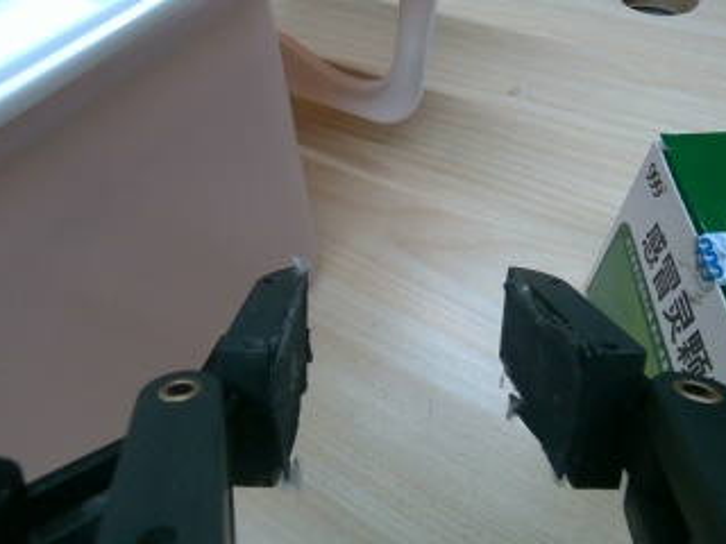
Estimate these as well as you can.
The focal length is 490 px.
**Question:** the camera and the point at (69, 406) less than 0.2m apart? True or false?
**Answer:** True.

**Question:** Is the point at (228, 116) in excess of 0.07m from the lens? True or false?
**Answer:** True.

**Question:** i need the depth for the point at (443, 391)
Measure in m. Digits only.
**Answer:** 0.181

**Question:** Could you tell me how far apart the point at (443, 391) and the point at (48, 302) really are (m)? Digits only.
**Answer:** 0.132

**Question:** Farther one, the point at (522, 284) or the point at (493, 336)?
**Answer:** point at (493, 336)

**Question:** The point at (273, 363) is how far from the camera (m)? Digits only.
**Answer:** 0.070

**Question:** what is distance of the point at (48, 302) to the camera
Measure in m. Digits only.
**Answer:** 0.088

